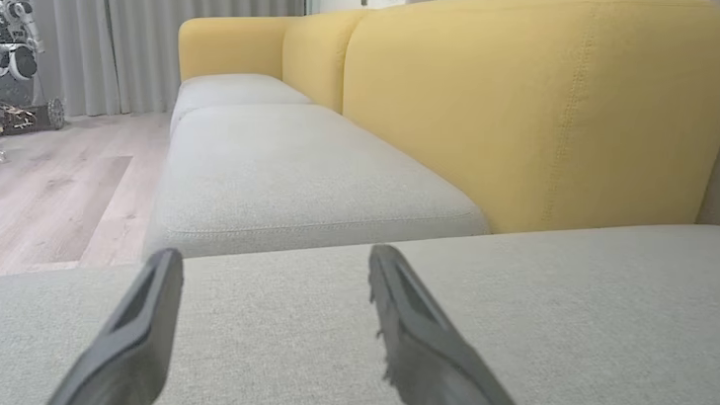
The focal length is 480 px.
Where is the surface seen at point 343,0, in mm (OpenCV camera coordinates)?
(-99, -1117, 2733)

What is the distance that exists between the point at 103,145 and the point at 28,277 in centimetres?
235.8

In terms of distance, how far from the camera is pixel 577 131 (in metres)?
0.768

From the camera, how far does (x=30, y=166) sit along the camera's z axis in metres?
2.084

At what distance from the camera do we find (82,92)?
3.301 metres

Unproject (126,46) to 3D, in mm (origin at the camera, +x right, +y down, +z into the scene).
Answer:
(-1693, -1149, 3333)

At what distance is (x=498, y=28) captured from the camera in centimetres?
90.9

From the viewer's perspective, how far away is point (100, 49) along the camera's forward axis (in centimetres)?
327.1

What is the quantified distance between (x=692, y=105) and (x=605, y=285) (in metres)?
0.443

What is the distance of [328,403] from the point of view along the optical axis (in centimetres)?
31.6

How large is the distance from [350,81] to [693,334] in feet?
4.611

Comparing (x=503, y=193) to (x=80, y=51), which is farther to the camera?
(x=80, y=51)

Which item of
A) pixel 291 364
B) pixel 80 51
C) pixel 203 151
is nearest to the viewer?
pixel 291 364

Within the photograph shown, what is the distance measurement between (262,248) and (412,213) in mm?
250

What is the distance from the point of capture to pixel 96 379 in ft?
0.204

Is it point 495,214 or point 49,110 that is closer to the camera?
point 495,214

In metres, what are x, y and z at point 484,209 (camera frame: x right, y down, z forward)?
(0.220, 0.014, 0.928)

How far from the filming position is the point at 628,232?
2.240 ft

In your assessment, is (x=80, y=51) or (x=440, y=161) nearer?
(x=440, y=161)

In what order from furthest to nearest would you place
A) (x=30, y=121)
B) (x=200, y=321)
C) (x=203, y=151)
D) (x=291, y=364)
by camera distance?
(x=30, y=121) > (x=203, y=151) > (x=200, y=321) > (x=291, y=364)

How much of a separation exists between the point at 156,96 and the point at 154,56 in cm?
28.9

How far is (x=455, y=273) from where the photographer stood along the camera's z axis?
1.677 ft

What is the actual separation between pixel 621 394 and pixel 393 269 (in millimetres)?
327
